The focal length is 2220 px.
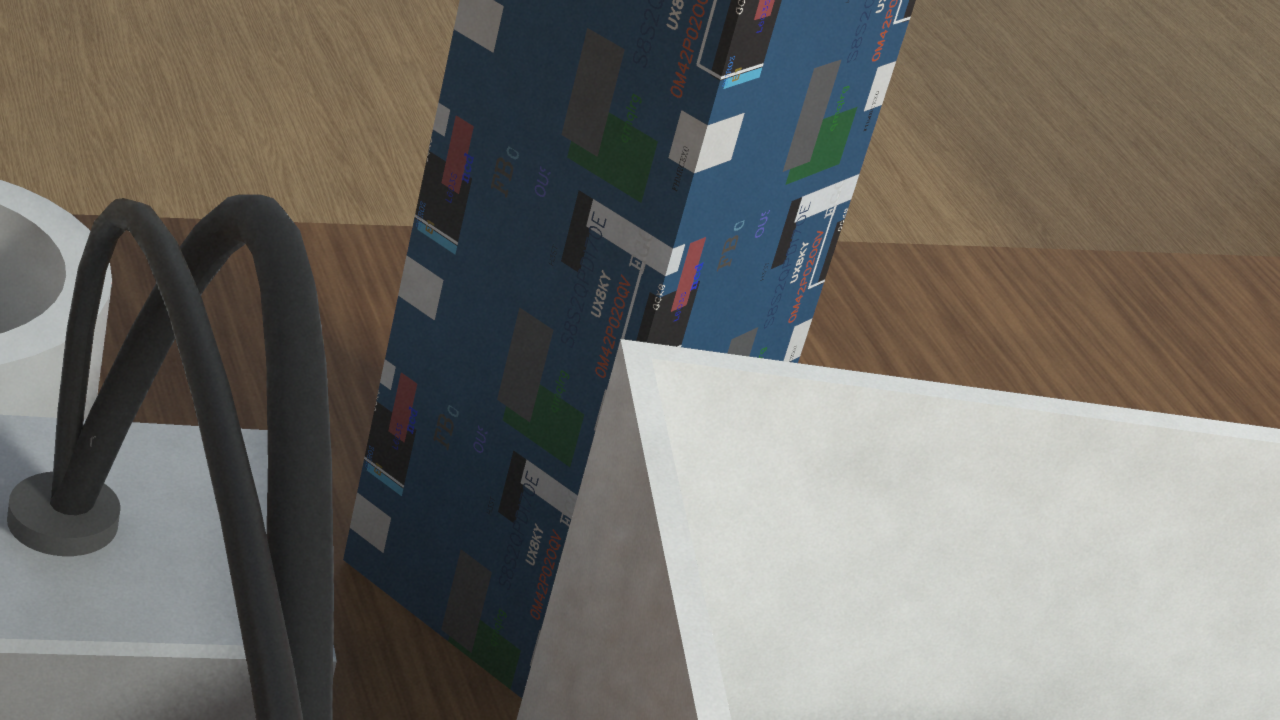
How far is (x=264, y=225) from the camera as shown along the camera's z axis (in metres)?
0.375

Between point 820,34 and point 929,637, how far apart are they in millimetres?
145

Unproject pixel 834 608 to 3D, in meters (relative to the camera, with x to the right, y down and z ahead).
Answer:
(0.045, 0.057, 0.514)

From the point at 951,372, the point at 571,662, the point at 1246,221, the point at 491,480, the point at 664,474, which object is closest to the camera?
the point at 664,474

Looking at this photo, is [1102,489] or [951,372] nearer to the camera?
[1102,489]

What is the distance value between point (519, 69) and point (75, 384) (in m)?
0.118

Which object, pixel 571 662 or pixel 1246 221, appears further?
pixel 1246 221

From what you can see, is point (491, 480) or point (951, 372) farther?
point (951, 372)

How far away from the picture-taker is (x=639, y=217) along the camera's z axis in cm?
48.1

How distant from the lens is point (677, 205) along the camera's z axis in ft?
1.554

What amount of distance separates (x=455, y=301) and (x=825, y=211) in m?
0.090

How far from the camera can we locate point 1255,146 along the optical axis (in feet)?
8.459

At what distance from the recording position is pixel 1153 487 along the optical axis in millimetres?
505

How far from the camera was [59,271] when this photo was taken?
586mm

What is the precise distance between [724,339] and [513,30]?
88 mm

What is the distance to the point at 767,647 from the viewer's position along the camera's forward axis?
1.700 feet

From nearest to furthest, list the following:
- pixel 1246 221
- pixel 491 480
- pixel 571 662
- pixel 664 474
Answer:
pixel 664 474
pixel 571 662
pixel 491 480
pixel 1246 221

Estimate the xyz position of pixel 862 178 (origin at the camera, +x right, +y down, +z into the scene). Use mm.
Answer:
(226, -185, 2260)

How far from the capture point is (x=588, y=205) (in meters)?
0.490

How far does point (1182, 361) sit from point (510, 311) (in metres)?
0.349

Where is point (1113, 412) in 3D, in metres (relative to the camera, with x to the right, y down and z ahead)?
(0.106, 0.012, 0.496)

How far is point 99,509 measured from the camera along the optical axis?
0.482 m

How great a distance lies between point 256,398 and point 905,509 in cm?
21.6
